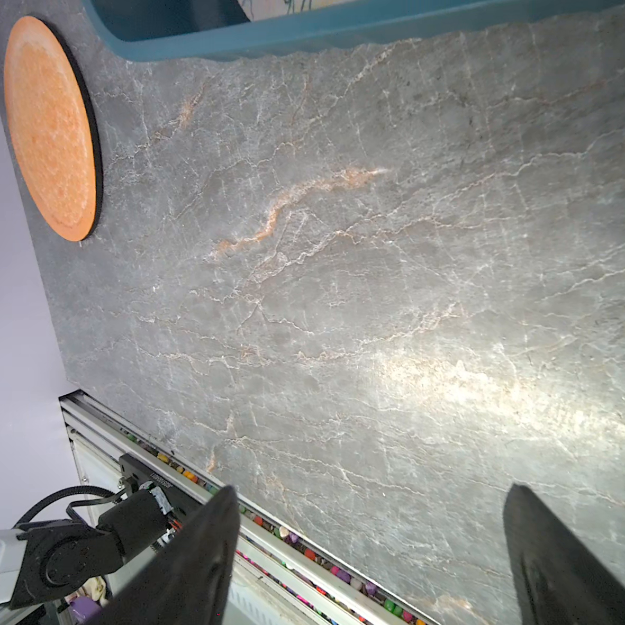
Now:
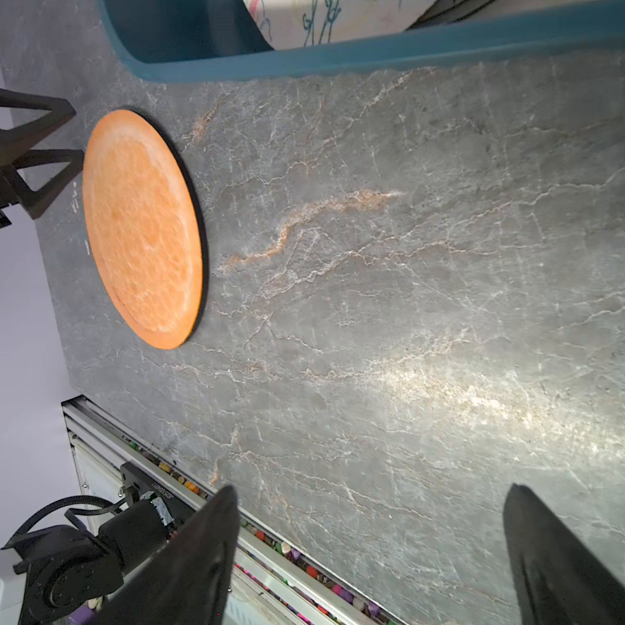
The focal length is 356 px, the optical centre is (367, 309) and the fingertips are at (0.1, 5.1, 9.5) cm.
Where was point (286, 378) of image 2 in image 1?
[278, 362]
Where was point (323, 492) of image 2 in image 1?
[318, 474]
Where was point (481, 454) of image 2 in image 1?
[471, 428]
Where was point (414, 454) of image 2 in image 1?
[405, 432]
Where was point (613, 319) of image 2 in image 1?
[596, 287]
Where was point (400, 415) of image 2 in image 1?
[391, 393]
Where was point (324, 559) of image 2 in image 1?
[321, 540]
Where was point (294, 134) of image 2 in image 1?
[280, 115]
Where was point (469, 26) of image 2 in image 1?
out of view
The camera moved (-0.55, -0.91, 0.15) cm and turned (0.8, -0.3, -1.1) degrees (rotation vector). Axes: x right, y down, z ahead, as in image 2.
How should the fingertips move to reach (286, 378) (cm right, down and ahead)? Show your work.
Match in image 1: (278, 362)
Lens distortion: small, but non-square pixels can throw off triangulation
Estimated depth ≈ 28.3 cm
Right of the camera ≈ -6.5 cm
Down from the camera ≈ 5.1 cm
From the fingertips = (right, down, depth) - fingertips = (-6.5, 5.1, 28.3) - (0.1, 5.1, 9.5) = (-6.6, 0.0, 18.8) cm
Between the fingers? no
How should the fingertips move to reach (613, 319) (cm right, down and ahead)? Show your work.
Match in image 1: (596, 287)
Lens distortion: small, but non-square pixels can throw off triangulation
Estimated depth ≈ 15.7 cm
Right of the camera = (x - centre x) * depth / focal length = (613 - 367) * 15.7 / 356 = 10.8 cm
Down from the camera = (y - centre y) * depth / focal length = (319 - 309) * 15.7 / 356 = 0.4 cm
From the fingertips = (right, down, depth) - fingertips = (10.8, 0.4, 15.7) - (0.1, 5.1, 9.5) = (10.7, -4.7, 6.2) cm
Between the fingers? no
